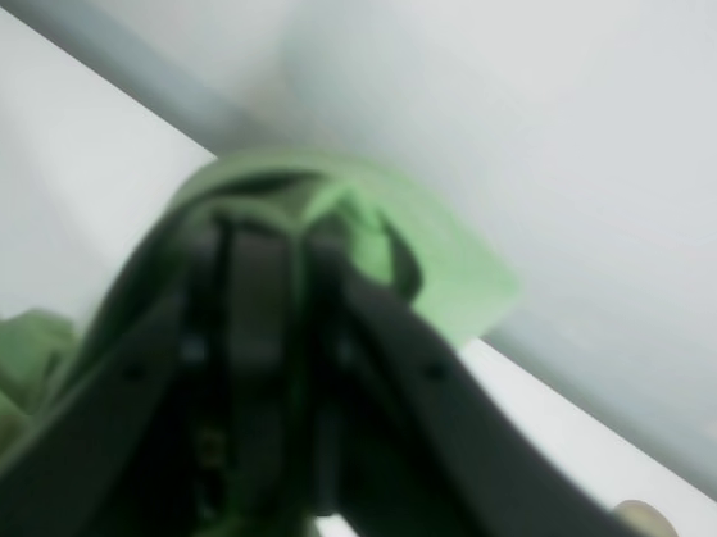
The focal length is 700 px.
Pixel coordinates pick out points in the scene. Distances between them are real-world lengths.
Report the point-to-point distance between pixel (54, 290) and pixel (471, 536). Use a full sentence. Measured point to point, pixel (54, 290) and pixel (471, 536) are 17.4 inches apart.
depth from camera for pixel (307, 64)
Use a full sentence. Judging by eye, pixel (307, 64) is 23.2 inches from the camera.
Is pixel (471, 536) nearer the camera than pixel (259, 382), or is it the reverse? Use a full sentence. Checking pixel (471, 536) against pixel (259, 382), the one with less depth is pixel (471, 536).
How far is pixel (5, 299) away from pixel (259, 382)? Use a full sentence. The real-world distance between pixel (5, 299) and pixel (259, 382) is approximately 15.8 inches.
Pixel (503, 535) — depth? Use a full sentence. Judging by eye, pixel (503, 535) is 2.4 inches from the camera.
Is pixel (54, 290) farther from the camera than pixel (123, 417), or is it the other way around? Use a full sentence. Comparing pixel (123, 417) and pixel (54, 290), the more distant object is pixel (54, 290).
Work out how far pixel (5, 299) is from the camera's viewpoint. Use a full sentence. Pixel (5, 299) sits 17.0 inches from the camera.
